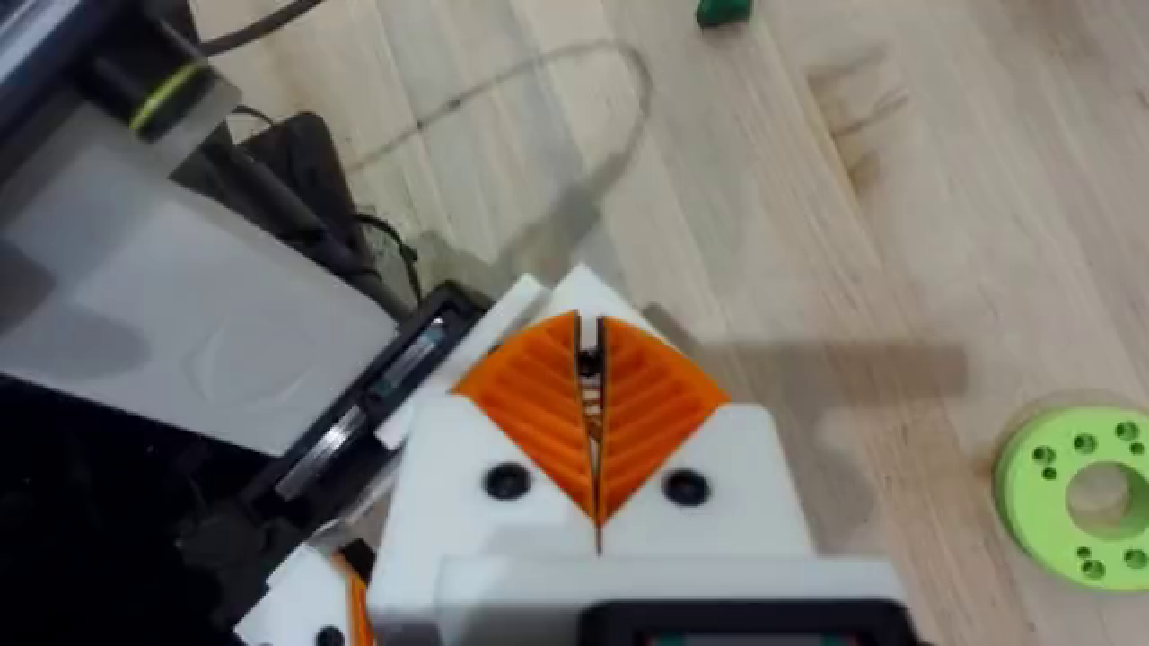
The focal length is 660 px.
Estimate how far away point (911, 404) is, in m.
0.35
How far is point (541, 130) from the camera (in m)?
0.41
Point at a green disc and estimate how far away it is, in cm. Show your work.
Location: (1074, 438)
Edges: (1071, 408), (1071, 578)
Apparent size = 578 − 408 = 170 px
Actual size ≈ 8.2 cm
Depth = focal length × actual size / apparent size = 660 × 8.2 / 170 = 31.8 cm
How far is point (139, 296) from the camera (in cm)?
14.9
